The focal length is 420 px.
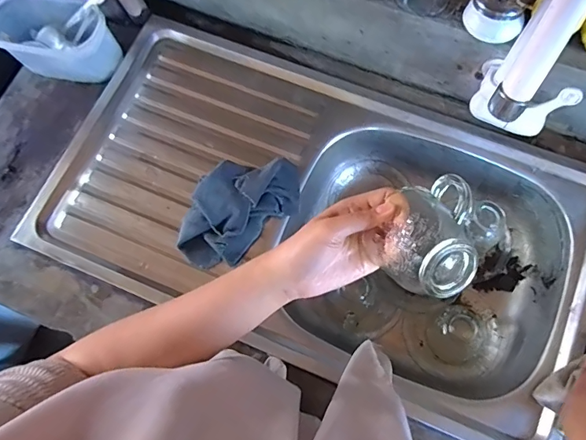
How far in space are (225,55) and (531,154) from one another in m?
0.49

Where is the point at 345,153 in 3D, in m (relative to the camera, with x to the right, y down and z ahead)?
(0.084, -0.105, 0.664)

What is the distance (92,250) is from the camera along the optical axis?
616 mm

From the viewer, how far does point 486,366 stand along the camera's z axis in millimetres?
587

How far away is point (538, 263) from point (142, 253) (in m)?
0.57

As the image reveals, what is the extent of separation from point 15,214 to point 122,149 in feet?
0.56

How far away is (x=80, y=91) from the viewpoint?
69.4 centimetres

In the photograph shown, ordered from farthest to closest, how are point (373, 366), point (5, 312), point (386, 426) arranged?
point (5, 312), point (373, 366), point (386, 426)

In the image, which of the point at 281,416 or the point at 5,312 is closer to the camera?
the point at 281,416

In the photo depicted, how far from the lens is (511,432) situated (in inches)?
19.18

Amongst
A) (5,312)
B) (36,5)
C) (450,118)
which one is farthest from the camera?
(5,312)

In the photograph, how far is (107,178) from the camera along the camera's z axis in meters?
0.65

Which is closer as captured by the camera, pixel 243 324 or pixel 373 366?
pixel 243 324

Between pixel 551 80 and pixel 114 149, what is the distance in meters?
0.61

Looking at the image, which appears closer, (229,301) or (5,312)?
(229,301)

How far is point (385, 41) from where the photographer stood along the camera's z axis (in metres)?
0.58

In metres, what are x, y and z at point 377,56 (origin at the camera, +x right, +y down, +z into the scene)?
(0.124, -0.238, 0.614)

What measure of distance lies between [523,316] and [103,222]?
2.044 ft

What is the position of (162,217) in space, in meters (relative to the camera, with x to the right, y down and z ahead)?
(-0.182, -0.003, 0.617)

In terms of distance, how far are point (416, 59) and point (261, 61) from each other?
0.24 metres

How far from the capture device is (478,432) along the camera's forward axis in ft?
1.64

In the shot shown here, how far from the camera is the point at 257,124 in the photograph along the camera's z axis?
26.10 inches

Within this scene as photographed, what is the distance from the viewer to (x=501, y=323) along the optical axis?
61.6 centimetres
